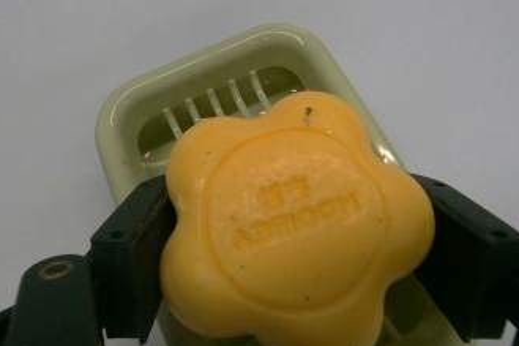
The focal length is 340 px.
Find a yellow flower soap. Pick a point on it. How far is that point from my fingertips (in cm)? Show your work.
Where the fingertips would meet: at (281, 199), depth ≈ 11.4 cm
Yellow flower soap: at (305, 228), depth ≈ 6.6 cm
Forward = object depth - fingertip depth = 6.6 - 11.4 = -4.8 cm
Right of the fingertips ≈ 0.1 cm
Down from the fingertips ≈ 0.2 cm
Total distance = √(forward² + right² + down²) = √((-4.8)² + 0.1² + 0.2²) = 4.8 cm
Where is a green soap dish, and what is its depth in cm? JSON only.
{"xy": [231, 79], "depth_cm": 12.7}
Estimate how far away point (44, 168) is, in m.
0.142
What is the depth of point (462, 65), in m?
0.150
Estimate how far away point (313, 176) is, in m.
0.068
